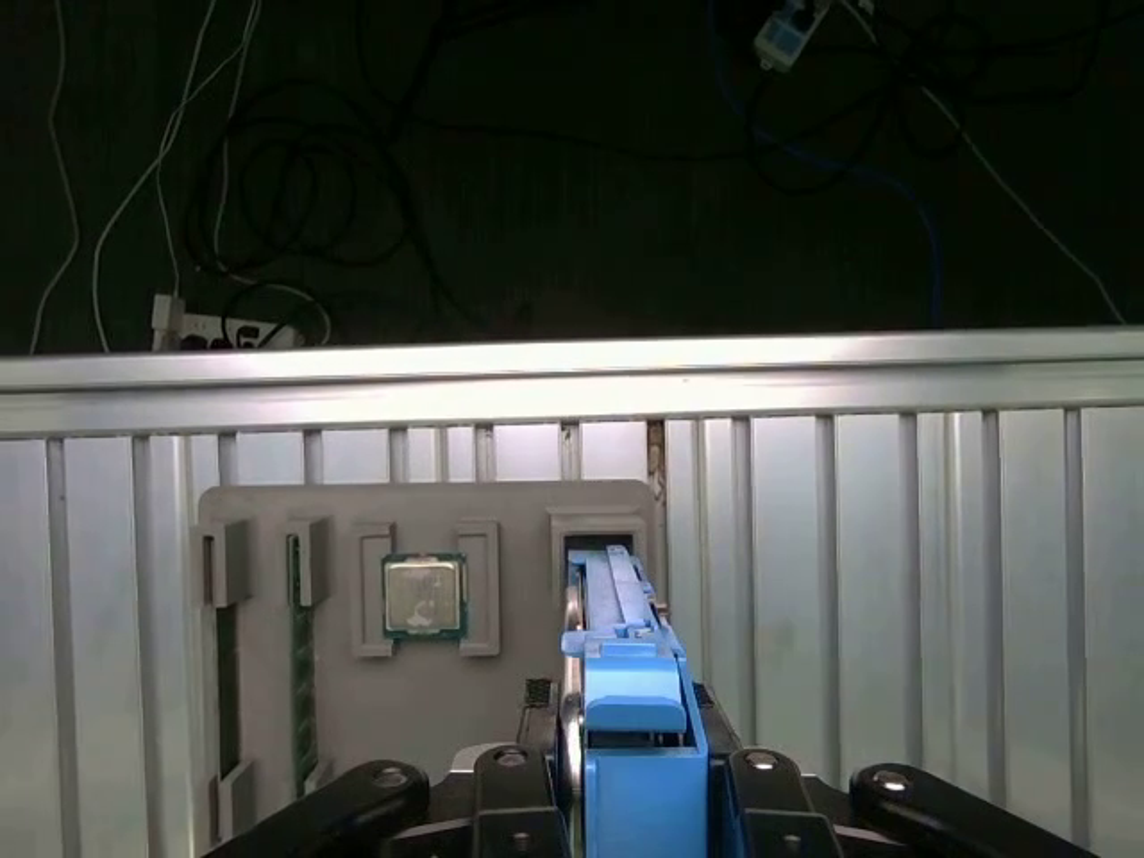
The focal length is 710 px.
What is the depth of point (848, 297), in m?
1.17
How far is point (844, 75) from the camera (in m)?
1.16
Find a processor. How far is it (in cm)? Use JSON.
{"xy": [424, 596], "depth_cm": 30.8}
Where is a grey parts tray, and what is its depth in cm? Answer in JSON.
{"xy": [521, 510], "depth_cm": 32.1}
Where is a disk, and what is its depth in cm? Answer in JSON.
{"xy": [626, 706], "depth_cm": 12.1}
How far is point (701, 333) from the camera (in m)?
1.16
